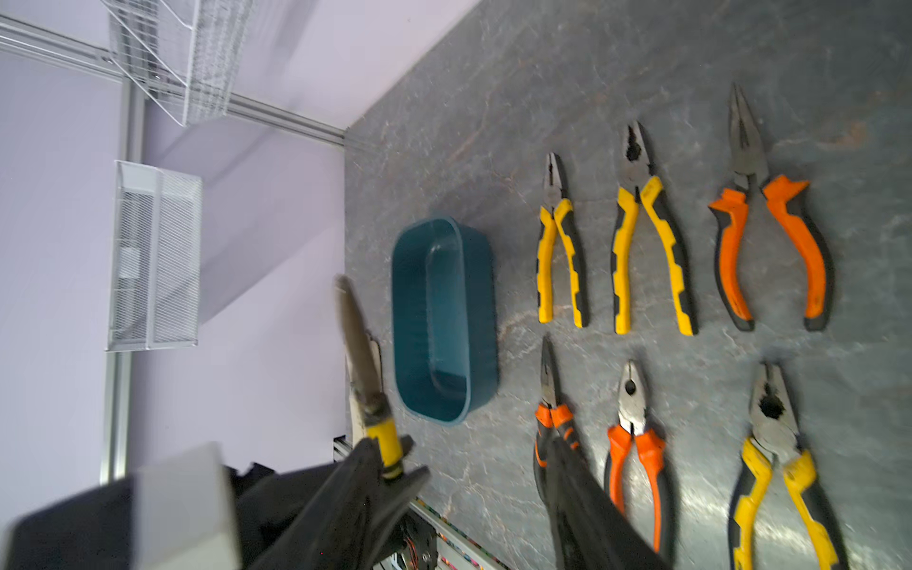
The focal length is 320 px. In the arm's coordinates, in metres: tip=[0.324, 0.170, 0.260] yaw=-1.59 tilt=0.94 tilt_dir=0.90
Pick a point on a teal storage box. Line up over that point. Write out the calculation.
Teal storage box: pixel (444, 325)
Spot straight below the gripper: (683, 355)
Gap right in the picture: about -0.301 m
Gap up in the picture: about 0.002 m
Picture right, in the arm's axes = (cos(yaw), sin(yaw)) = (cos(-1.59), sin(-1.59)) = (-0.019, -1.000)
Picture up, in the arm's axes = (-sin(yaw), cos(yaw)) = (1.000, -0.019)
Move = gap right * picture right + gap up * picture up = -0.301 * (-0.019, -1.000) + 0.002 * (1.000, -0.019) = (0.008, 0.301) m
Goal = tip + move = (0.324, 0.170) + (0.008, 0.301) = (0.332, 0.471) m
Distance to move = sqrt(0.008^2 + 0.301^2) = 0.301 m
Lined up before moving (within 0.02 m)? 0.301 >= 0.02, so no
